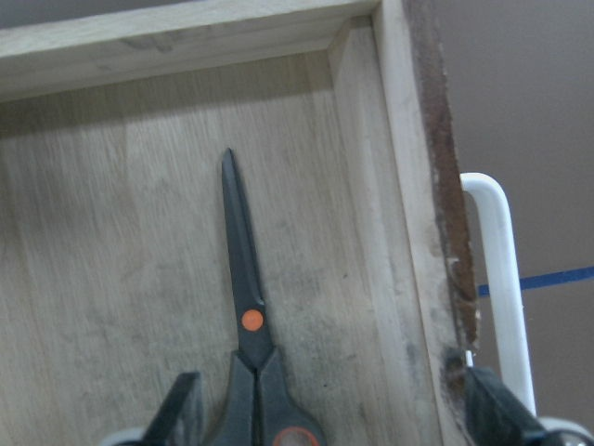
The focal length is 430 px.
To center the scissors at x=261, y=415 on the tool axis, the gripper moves 3cm left and 4cm down.
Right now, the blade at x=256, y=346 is 5cm from the gripper tips.
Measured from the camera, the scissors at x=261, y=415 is 20cm away.
